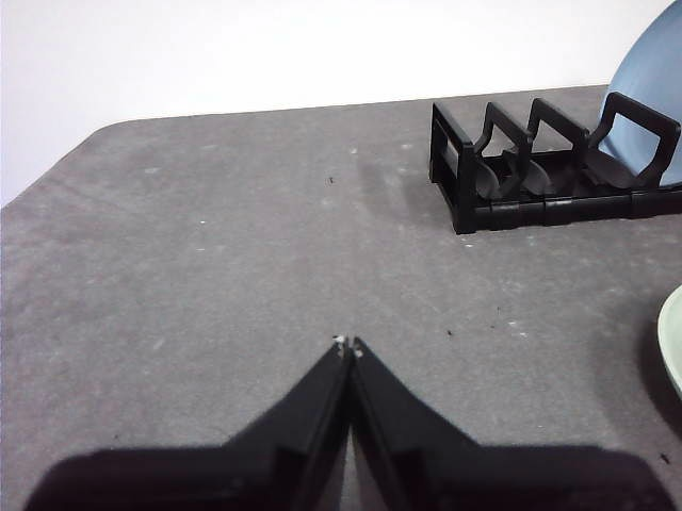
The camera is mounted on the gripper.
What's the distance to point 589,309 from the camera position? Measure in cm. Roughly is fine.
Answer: 32
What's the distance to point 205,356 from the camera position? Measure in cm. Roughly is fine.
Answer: 30
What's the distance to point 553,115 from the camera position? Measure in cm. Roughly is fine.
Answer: 43
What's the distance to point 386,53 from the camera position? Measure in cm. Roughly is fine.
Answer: 72
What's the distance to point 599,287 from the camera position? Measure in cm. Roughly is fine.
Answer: 34
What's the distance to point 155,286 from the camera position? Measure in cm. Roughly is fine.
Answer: 37
